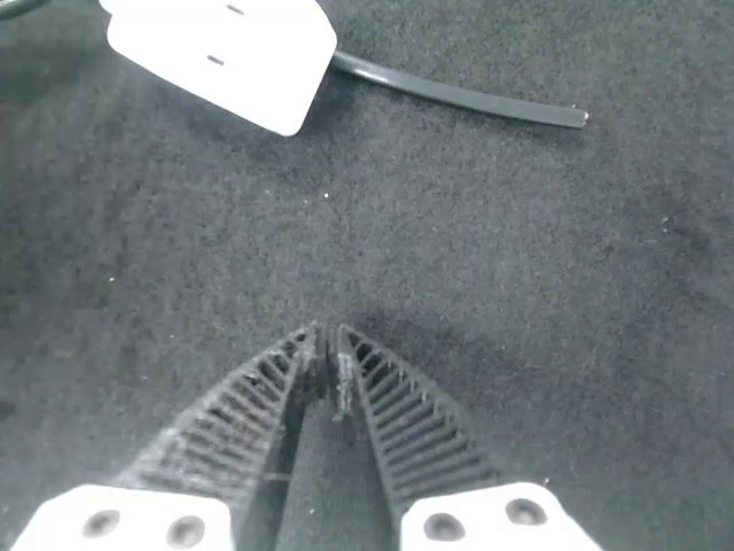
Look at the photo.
Input: Taking depth into account, what's the distance between the flat white socket at pixel (219, 52) and the spot at pixel (365, 305)? In mm, please. Return JSON.
Output: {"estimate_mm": 70}
Input: what depth is the spot at pixel (21, 361) at
In mm, please. Return JSON.
Output: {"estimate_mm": 132}
Input: Need depth of the flat white socket at pixel (219, 52) from the camera. In mm, please. Return JSON.
Output: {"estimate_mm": 117}
Input: The spot at pixel (468, 511) and the spot at pixel (76, 95): which of them is farther from the lens? Return JSON.
Output: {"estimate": "spot at pixel (76, 95)"}
Input: Depth to the spot at pixel (365, 305), please. In mm, please. Return JSON.
Output: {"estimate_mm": 137}
